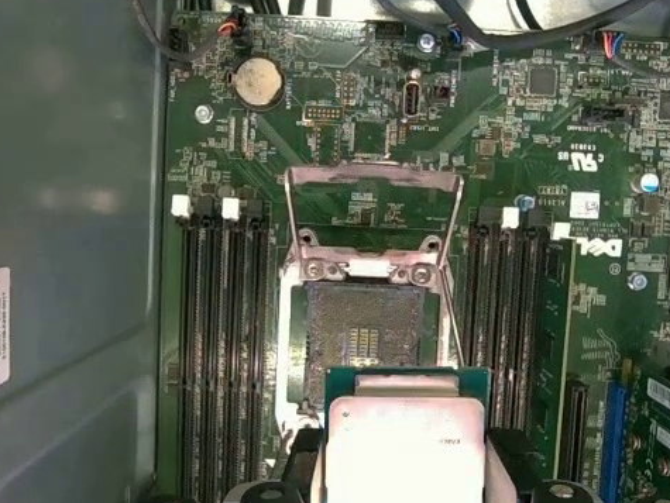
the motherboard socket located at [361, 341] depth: 9.7 inches.
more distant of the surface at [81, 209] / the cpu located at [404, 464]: The surface at [81, 209].
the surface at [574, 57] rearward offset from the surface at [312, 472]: 4.2 inches.
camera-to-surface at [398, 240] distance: 9.7 inches.
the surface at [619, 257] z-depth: 9.5 inches.
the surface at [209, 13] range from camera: 9.5 inches.
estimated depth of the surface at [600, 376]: 9.7 inches.
